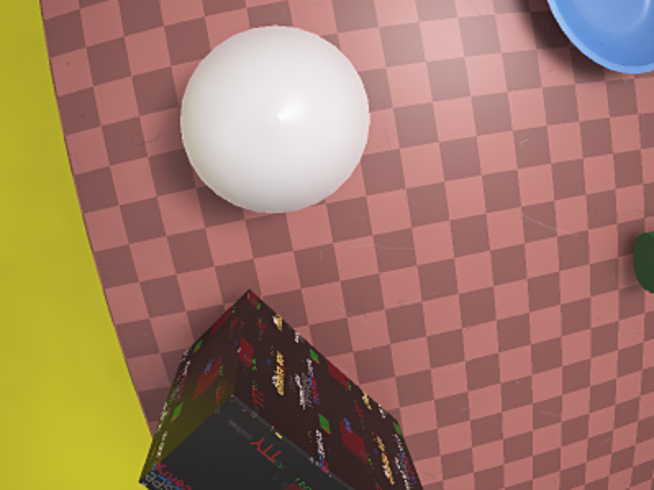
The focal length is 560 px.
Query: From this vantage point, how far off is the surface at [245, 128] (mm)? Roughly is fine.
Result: 154
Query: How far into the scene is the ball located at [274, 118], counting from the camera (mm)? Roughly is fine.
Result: 153
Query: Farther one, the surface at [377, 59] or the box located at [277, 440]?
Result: surface at [377, 59]
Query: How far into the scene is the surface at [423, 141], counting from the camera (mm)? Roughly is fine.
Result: 221
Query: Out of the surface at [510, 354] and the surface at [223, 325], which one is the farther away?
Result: surface at [510, 354]
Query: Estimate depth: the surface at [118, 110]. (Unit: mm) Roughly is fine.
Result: 207
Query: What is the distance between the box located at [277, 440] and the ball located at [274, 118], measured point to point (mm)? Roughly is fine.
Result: 88
